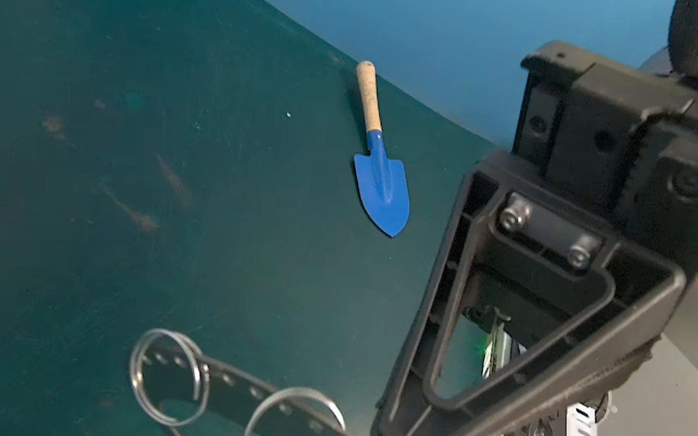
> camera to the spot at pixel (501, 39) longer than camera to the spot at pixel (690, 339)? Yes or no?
Yes
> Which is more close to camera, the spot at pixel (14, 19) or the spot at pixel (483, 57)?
spot at pixel (14, 19)
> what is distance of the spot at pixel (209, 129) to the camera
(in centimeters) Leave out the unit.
49.1
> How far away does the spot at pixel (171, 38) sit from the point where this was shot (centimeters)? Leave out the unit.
53.0
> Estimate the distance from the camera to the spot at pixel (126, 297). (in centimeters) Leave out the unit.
38.1
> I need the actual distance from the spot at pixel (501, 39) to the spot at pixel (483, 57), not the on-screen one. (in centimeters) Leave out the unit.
3.3
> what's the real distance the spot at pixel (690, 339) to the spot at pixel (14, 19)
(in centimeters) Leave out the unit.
54.4
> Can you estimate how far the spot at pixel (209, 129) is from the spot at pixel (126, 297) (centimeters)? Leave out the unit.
17.4
